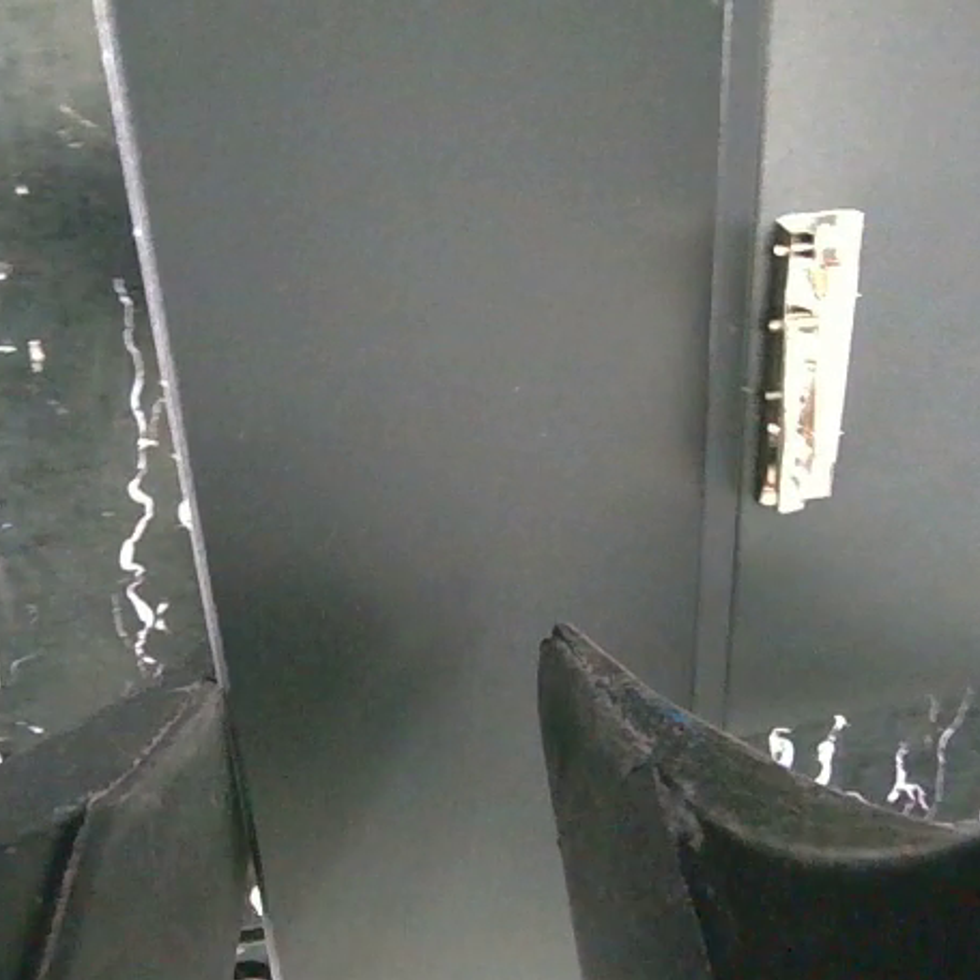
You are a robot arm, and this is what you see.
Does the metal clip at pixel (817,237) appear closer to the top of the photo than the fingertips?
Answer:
Yes.
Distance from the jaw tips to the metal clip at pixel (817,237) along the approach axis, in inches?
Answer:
6.9 inches more.
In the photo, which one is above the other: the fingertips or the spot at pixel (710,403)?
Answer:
The spot at pixel (710,403) appears above the fingertips in the photo.
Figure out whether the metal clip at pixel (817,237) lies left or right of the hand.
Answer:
Should be right.
